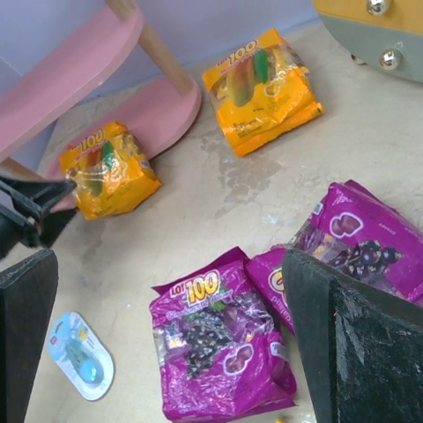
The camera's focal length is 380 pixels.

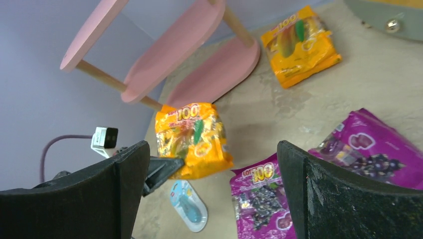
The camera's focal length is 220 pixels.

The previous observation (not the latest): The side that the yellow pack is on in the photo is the left.
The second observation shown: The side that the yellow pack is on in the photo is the right.
